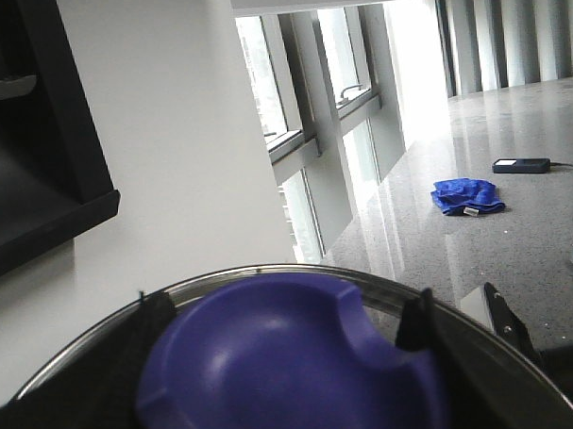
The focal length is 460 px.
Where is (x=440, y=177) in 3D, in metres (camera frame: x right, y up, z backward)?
(0.405, 0.097, -1.215)

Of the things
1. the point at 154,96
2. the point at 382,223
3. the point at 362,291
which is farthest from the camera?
the point at 382,223

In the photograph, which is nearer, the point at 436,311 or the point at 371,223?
the point at 436,311

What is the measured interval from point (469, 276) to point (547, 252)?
5.47 inches

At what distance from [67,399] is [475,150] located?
144.5 centimetres

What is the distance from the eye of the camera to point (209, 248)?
61.9cm

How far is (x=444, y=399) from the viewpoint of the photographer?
0.249 feet

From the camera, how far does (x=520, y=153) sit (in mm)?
1251

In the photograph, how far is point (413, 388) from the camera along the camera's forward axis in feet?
0.258

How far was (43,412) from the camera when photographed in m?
0.063

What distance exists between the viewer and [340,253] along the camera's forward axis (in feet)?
3.062

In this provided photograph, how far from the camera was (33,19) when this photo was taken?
32.3 cm

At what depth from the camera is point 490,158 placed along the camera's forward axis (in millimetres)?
1260

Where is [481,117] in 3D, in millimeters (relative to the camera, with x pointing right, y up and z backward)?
(742, 370, -1748)

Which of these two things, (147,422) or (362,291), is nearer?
(147,422)

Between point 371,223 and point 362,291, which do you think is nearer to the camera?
point 362,291

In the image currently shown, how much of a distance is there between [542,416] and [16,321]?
0.423 meters

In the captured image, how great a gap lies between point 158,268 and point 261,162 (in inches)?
10.56

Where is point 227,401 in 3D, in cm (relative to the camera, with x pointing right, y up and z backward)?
(-1.1, -3.3, -8.4)

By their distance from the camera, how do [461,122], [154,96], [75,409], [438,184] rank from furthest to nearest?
[461,122] > [438,184] > [154,96] > [75,409]

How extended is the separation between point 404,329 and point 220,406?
4.1 cm

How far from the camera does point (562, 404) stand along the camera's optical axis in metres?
0.069

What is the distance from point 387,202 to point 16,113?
2.976ft
